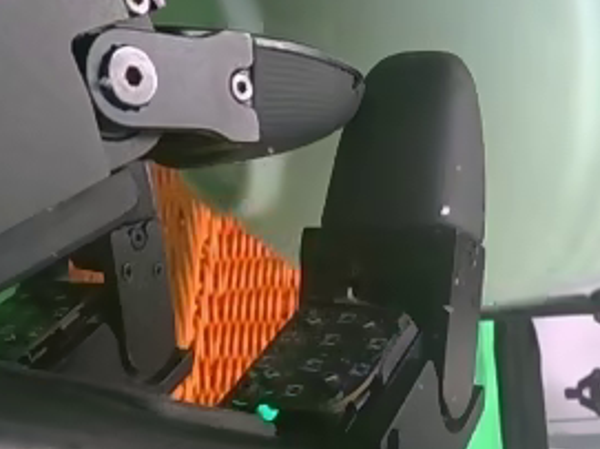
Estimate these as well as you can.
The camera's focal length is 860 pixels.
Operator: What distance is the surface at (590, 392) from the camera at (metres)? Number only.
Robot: 1.510
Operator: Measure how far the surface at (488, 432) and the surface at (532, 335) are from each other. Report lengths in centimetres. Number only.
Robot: 41.4
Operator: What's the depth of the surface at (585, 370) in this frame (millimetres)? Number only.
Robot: 2028
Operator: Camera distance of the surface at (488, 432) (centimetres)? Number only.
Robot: 104.4
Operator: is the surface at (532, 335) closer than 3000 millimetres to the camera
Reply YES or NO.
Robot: YES.
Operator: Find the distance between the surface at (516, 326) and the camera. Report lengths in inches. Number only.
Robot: 52.4
